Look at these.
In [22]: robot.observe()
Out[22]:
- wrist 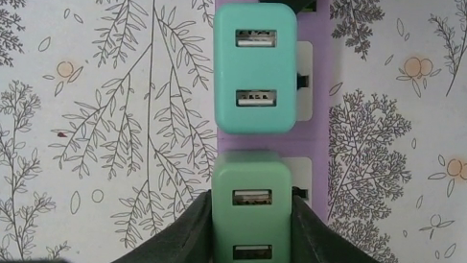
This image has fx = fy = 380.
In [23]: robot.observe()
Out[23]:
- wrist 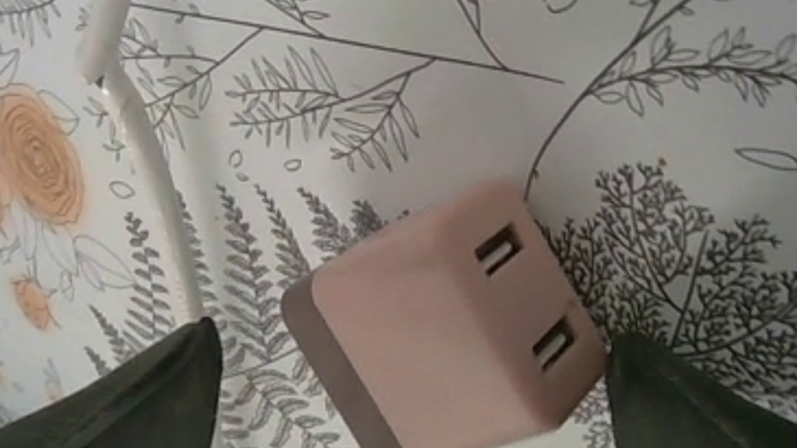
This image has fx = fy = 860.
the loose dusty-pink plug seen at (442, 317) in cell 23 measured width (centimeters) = 4.9
